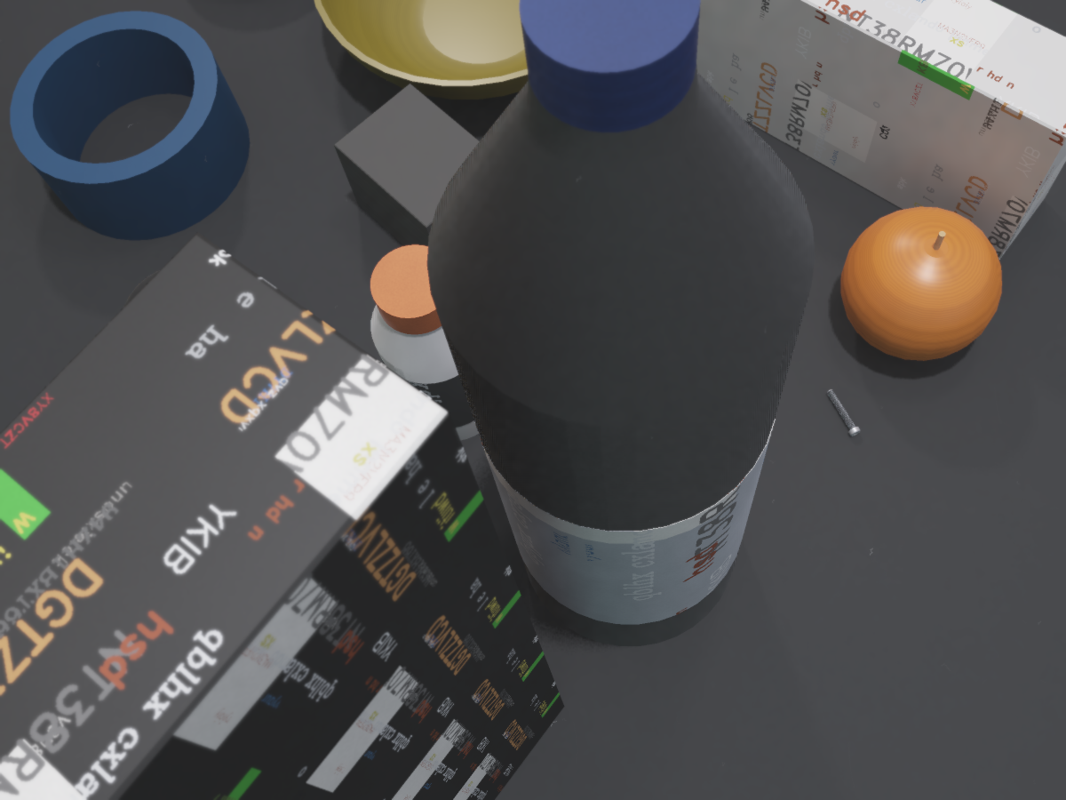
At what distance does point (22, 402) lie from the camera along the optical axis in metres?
0.526

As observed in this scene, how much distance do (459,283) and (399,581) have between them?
0.072 m

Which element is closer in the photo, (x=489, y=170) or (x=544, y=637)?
(x=489, y=170)

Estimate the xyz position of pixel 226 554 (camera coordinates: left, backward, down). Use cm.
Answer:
(4.6, -17.3, 2.3)

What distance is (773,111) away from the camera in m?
0.532

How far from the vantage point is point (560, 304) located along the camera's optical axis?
0.230 m

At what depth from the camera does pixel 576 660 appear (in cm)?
45.8

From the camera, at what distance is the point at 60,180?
51.6cm

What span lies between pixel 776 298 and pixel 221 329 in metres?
0.117

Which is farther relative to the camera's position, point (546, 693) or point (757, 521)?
point (757, 521)

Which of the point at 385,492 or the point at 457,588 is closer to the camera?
the point at 385,492

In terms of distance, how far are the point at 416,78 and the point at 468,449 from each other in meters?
0.170

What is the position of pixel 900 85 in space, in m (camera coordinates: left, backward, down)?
(-0.147, -0.464, -0.126)

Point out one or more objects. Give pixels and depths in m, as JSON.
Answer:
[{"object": "bottle", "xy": [622, 314], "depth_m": 0.228}]

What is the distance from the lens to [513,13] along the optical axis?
1.923 ft

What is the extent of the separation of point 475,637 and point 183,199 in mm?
338

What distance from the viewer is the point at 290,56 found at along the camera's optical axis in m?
0.593

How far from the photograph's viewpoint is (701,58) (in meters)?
0.537
